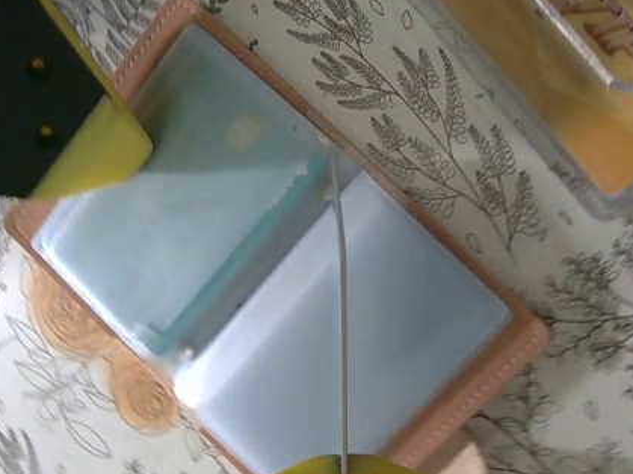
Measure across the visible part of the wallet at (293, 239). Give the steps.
Real span: about 9.8 cm
Endpoints: (165, 378), (367, 160)
Span in pixels = sqrt((367 - 165)^2 + (378 - 160)^2) = 297 px
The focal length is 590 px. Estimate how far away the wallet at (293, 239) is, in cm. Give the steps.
Distance = focal length * real span / span in pixels = 590 * 9.8 / 297 = 19.5 cm
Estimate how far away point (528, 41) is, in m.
0.155
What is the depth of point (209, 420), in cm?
19.3
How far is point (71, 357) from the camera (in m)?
0.215
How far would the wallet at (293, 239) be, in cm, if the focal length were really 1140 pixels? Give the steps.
Distance = focal length * real span / span in pixels = 1140 * 9.8 / 297 = 37.6 cm
